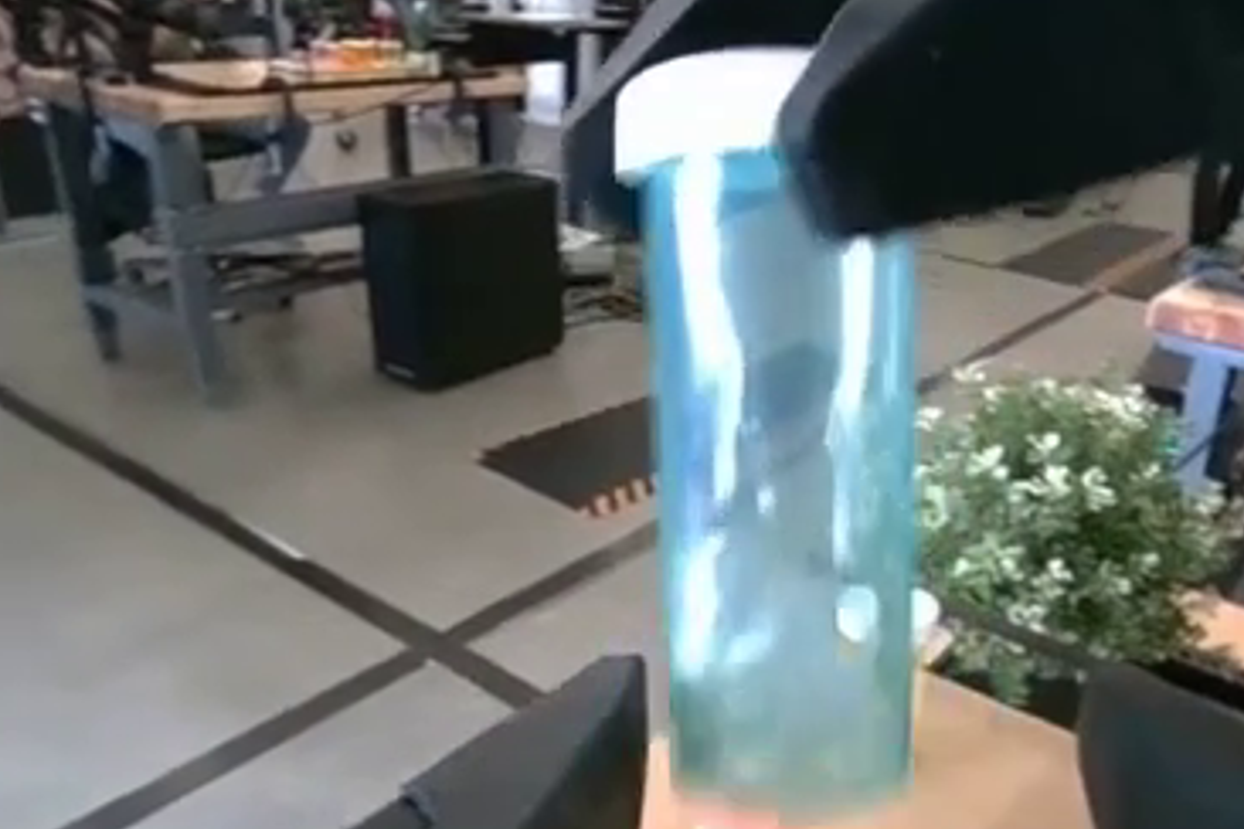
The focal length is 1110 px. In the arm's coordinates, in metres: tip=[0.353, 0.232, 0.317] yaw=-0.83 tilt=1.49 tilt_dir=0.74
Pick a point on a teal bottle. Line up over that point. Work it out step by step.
Teal bottle: at (780, 460)
Spot straight below the gripper: (887, 713)
Gap right in the picture ≈ -0.011 m
Gap up in the picture ≈ -0.001 m
Picture right, in the arm's axes = (cos(yaw), sin(yaw)) = (cos(-0.83), sin(-0.83)) = (0.675, -0.738)
Picture up, in the arm's axes = (-sin(yaw), cos(yaw)) = (0.738, 0.675)
Move = gap right × picture right + gap up × picture up = -0.011 × (0.675, -0.738) + (-0.001) × (0.738, 0.675) = (-0.008, 0.007) m
Goal = tip + move = (0.353, 0.232) + (-0.008, 0.007) = (0.345, 0.239) m
Distance to move = √((-0.008)² + 0.007²) = 0.011 m
Lined up to begin with (within 0.02 m)? 0.011 < 0.02, so yes
